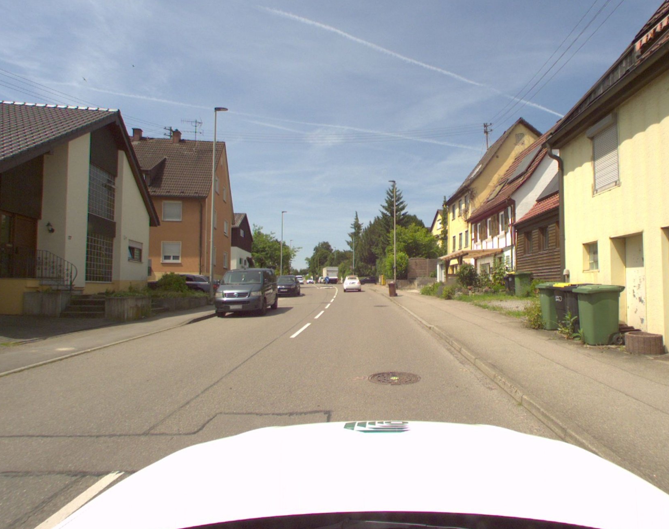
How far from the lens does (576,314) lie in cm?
715

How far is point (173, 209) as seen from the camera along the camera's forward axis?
28.4m

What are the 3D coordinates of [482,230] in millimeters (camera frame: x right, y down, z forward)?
(9212, -2087, 23637)

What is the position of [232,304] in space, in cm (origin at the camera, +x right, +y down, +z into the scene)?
(-384, 152, 1566)

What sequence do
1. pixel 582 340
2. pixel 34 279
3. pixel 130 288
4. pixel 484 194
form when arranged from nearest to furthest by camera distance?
1. pixel 582 340
2. pixel 34 279
3. pixel 130 288
4. pixel 484 194

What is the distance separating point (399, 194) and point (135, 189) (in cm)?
3660

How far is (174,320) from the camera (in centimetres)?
1415

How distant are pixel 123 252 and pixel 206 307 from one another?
4588 mm

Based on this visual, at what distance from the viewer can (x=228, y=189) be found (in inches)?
1441

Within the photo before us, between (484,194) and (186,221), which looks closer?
(484,194)

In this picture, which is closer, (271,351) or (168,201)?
(271,351)

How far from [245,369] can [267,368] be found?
361 millimetres

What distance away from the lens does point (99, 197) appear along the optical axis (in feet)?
58.2

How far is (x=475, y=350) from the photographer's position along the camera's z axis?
689cm

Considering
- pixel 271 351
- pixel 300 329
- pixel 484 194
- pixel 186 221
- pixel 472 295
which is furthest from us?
pixel 186 221

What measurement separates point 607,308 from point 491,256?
1605 centimetres

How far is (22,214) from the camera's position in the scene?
14.1 m

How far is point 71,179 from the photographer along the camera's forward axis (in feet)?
50.9

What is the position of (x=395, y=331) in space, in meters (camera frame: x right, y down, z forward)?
(1.69, 1.78, 10.41)

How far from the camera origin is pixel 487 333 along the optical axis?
8358mm

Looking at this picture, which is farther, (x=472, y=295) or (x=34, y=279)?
(x=472, y=295)

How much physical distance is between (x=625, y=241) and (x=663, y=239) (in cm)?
136

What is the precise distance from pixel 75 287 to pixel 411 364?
46.8 feet
